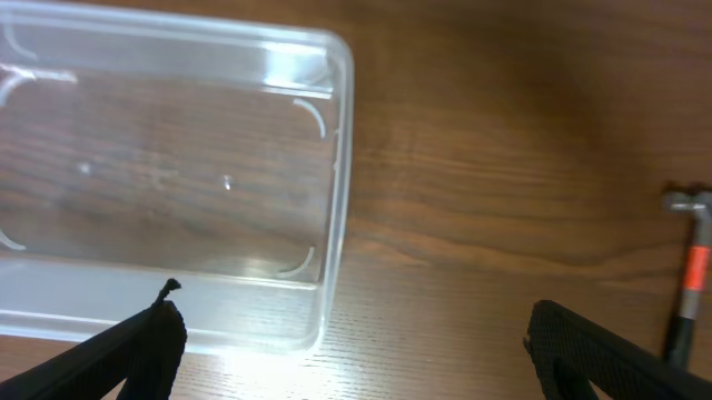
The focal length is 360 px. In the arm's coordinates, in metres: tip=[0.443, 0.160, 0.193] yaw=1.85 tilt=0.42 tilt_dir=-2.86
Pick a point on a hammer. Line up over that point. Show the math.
Hammer: at (681, 201)
Spot straight below the gripper: (354, 237)
Gap right in the picture ≈ 0.265 m
Gap up in the picture ≈ 0.033 m
Picture right, in the arm's axes = (cos(yaw), sin(yaw)) = (cos(1.85), sin(1.85)) = (-0.276, 0.961)
Picture up, in the arm's axes = (-sin(yaw), cos(yaw)) = (-0.961, -0.276)
Move = gap right · picture right + gap up · picture up = 0.265 · (-0.276, 0.961) + 0.033 · (-0.961, -0.276) = (-0.105, 0.246) m
New position = tip + move = (0.443, 0.160) + (-0.105, 0.246) = (0.338, 0.406) m
Length of the move = √((-0.105)² + 0.246²) = 0.267 m
Lined up before moving (within 0.02 m)? 0.267 ≥ 0.02, so no
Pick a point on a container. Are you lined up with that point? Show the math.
Container: at (176, 112)
Spot straight below the gripper: (354, 237)
Gap right in the picture ≈ -0.147 m
Gap up in the picture ≈ 0.101 m
Picture right, in the arm's axes = (cos(yaw), sin(yaw)) = (cos(1.85), sin(1.85)) = (-0.276, 0.961)
Picture up, in the arm's axes = (-sin(yaw), cos(yaw)) = (-0.961, -0.276)
Move = gap right · picture right + gap up · picture up = -0.147 · (-0.276, 0.961) + 0.101 · (-0.961, -0.276) = (-0.056, -0.169) m
New position = tip + move = (0.443, 0.160) + (-0.056, -0.169) = (0.387, -0.009) m
Length of the move = √((-0.056)² + (-0.169)²) = 0.178 m
Lined up (within 0.02 m)? 0.178 ≥ 0.02, so no
